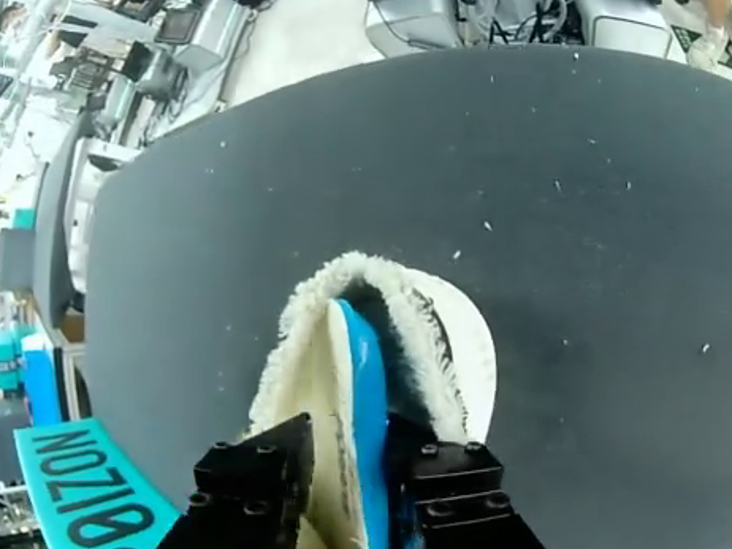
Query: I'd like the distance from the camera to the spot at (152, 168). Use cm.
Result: 27.8 centimetres
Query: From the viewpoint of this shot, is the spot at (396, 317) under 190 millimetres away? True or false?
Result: True
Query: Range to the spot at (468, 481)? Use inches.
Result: 2.8 inches
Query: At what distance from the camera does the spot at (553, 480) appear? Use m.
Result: 0.105 metres
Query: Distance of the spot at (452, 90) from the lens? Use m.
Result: 0.139 metres
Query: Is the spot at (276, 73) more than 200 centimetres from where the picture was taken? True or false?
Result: False
